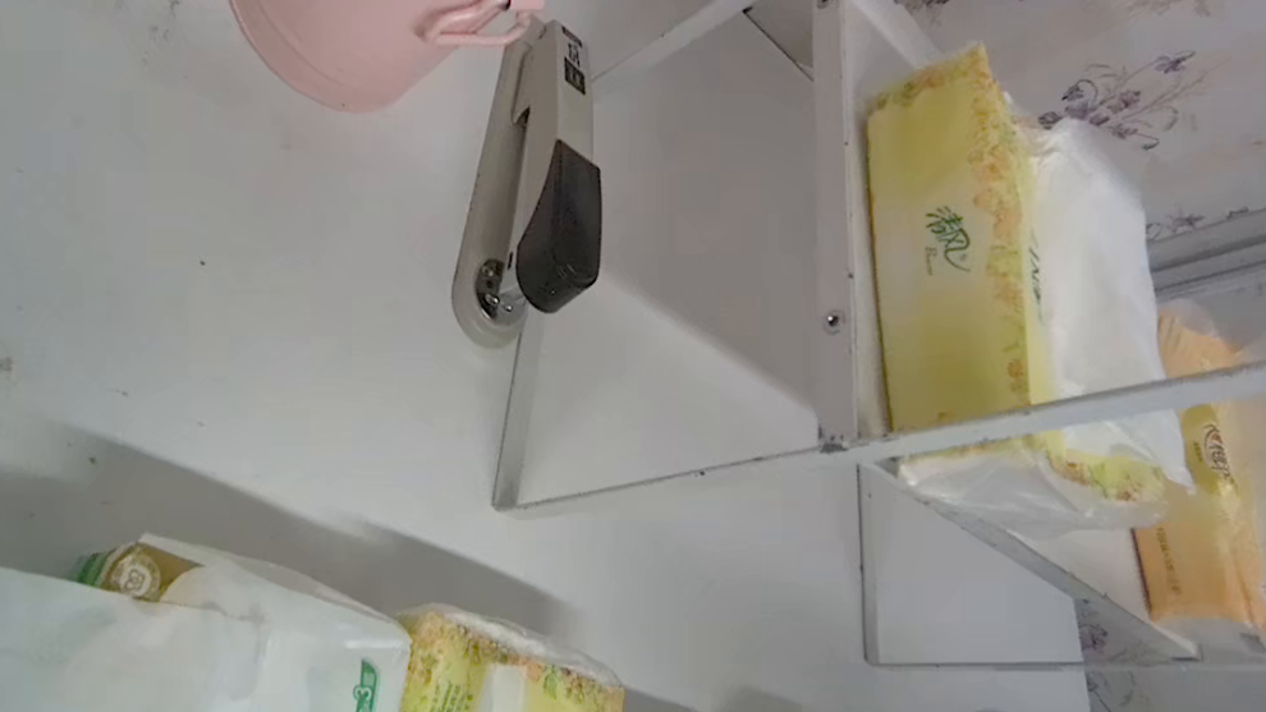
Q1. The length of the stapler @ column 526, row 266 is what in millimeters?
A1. Somewhere around 140 mm.

